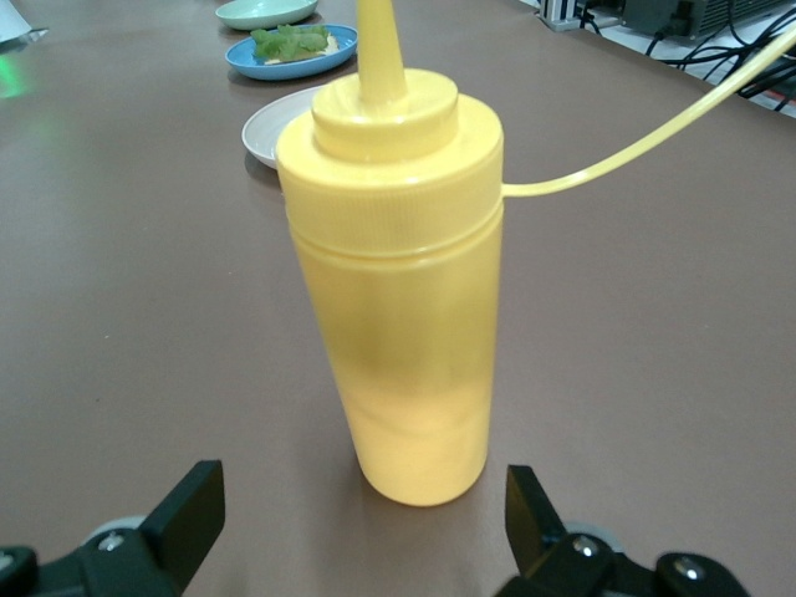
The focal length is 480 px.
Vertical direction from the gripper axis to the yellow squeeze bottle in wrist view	up
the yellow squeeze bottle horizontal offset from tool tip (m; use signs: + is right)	+0.009
